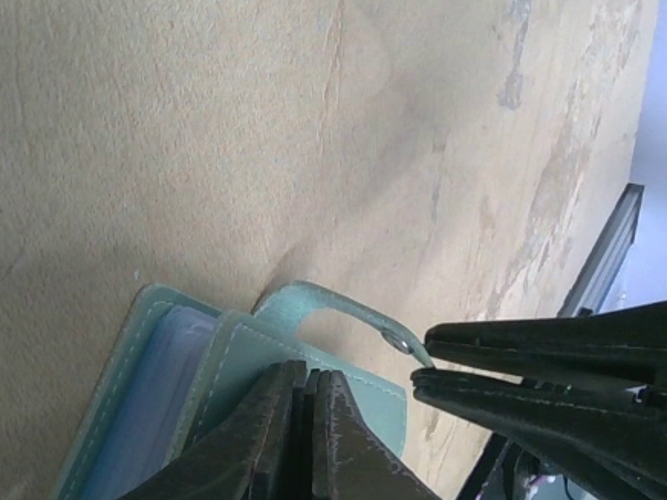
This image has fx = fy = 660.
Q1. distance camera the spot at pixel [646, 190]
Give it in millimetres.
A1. The depth is 729 mm.

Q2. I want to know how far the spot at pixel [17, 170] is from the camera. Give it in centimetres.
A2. I'd estimate 11.1 cm.

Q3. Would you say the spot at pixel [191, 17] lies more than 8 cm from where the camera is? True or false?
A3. true

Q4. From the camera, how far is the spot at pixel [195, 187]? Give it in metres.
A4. The depth is 0.148 m.

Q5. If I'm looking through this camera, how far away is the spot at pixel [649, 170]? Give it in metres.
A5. Depth: 0.715 m.

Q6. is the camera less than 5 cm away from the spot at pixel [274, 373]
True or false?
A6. false

